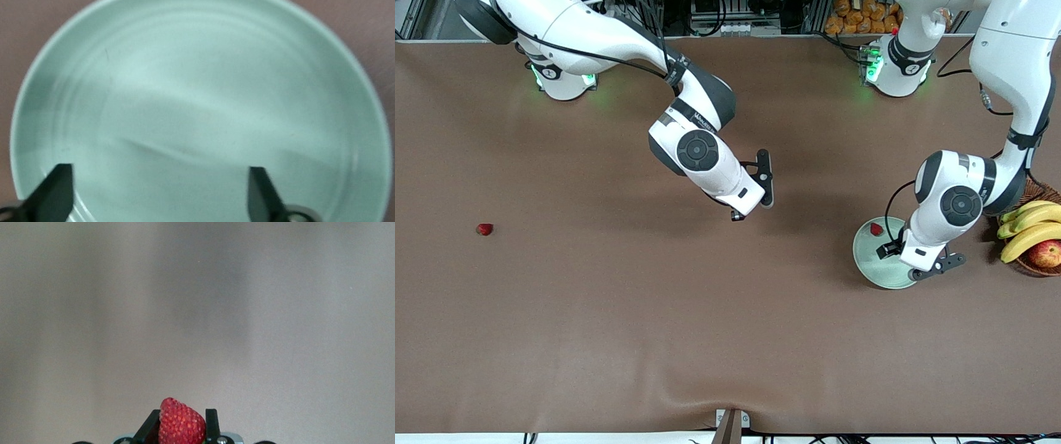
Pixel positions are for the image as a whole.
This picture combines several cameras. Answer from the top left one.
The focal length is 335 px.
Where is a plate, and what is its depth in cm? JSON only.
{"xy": [197, 76], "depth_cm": 18.9}
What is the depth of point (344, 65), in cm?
15.9
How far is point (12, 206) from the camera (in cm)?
11.4
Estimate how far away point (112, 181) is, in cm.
20.5
